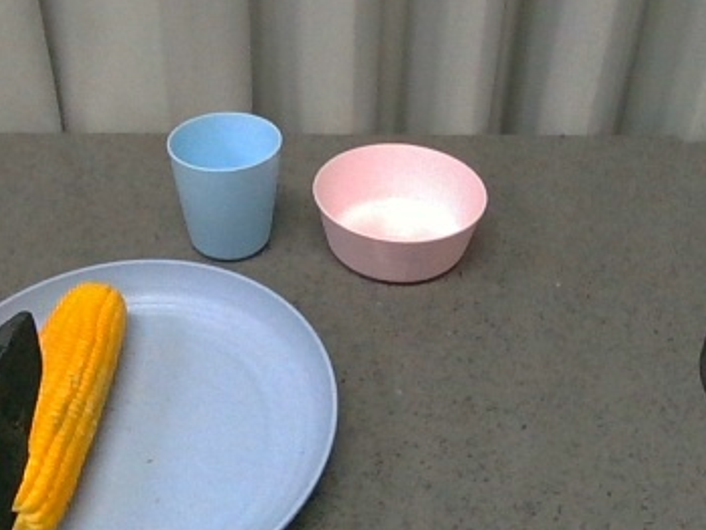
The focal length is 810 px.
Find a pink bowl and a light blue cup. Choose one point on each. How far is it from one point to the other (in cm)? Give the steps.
Pink bowl: pixel (402, 204), depth ≈ 60.4 cm
Light blue cup: pixel (210, 178), depth ≈ 51.2 cm
Gap in the image plane ≈ 13.7 cm
Depth gap = 60.4 - 51.2 = 9.2 cm
Total distance = √(gap in the image plane² + depth gap²) = √(13.7² + 9.2²) = 16.5 cm
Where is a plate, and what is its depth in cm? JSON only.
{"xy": [214, 440], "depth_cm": 42.2}
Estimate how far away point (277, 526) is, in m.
0.353
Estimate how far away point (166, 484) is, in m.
0.398
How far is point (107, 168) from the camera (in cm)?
66.4
